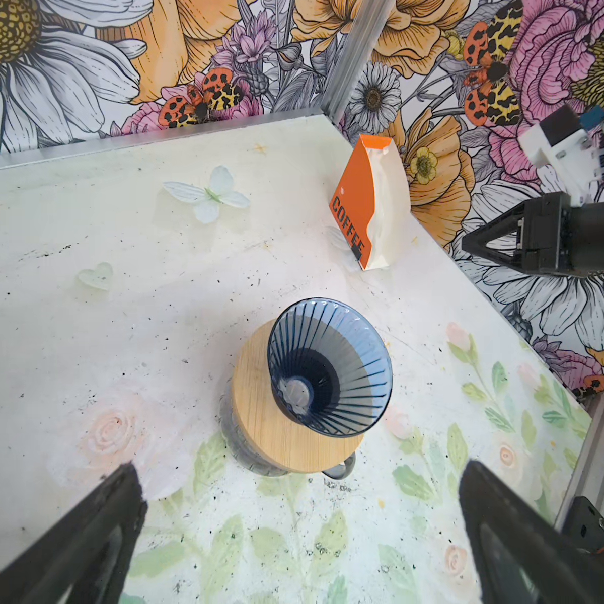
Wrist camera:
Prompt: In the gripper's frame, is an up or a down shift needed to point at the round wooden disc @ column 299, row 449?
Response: down

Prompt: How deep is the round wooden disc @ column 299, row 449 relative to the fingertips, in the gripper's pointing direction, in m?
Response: about 0.113m

